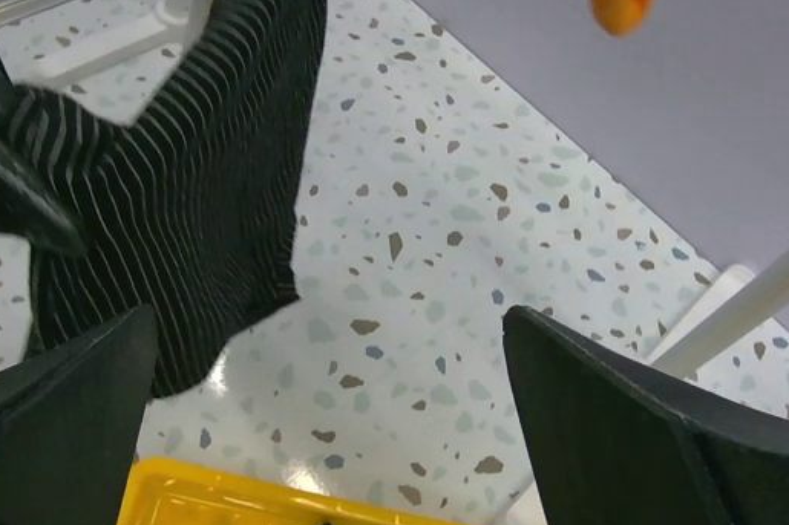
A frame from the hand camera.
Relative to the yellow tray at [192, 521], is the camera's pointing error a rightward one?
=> yes
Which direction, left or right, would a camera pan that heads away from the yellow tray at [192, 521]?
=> right
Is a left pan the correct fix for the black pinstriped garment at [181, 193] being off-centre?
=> yes
